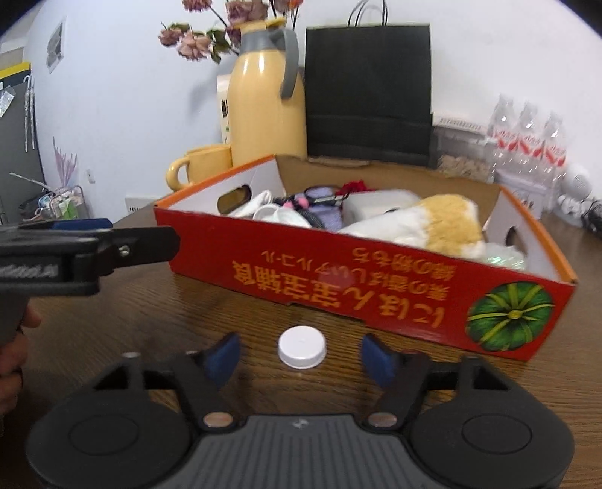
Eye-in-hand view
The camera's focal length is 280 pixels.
**Question:** For this image, determine the depth of the white bottle cap near x=302, y=346. (in mm)
**Answer:** 167 mm

**Question:** Would you say the spot at x=484, y=356 sits under 63 mm away from the camera? True or false?
**Answer:** false

**Question:** Which one's nearer, the spot at x=122, y=345 or the spot at x=430, y=61?
**Answer:** the spot at x=122, y=345

**Question:** Say whether the spot at x=410, y=153 sits closer to the lens than the spot at x=123, y=248 does. True or false?
**Answer:** false

